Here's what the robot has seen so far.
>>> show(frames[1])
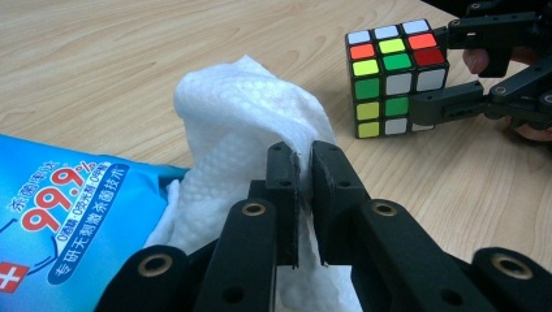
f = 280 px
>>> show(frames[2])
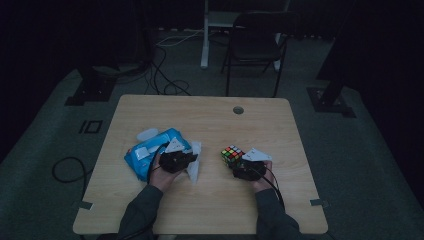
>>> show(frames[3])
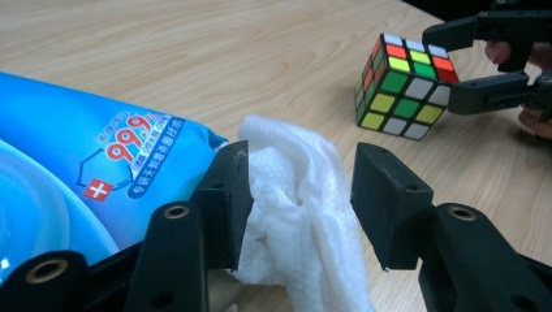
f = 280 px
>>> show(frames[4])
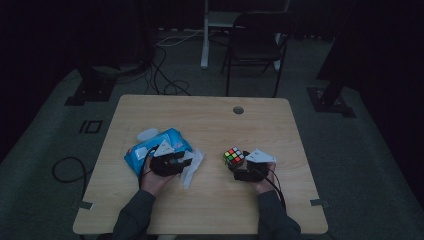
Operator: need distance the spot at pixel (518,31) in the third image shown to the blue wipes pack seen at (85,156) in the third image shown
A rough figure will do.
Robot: 11 inches
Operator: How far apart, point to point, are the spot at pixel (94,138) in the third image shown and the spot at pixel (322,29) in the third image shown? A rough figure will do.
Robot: 12 inches
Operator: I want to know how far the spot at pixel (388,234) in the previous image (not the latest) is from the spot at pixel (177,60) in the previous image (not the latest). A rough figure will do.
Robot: 9 inches
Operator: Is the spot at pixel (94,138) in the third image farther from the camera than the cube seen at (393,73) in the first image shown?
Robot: no
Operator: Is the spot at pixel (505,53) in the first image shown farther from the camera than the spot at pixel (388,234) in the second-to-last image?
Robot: yes
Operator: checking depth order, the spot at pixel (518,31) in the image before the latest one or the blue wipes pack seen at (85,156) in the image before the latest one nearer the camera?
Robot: the blue wipes pack seen at (85,156) in the image before the latest one
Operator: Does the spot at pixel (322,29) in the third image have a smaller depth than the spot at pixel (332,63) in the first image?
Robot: no
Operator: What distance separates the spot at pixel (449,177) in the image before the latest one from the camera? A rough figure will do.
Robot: 8 inches
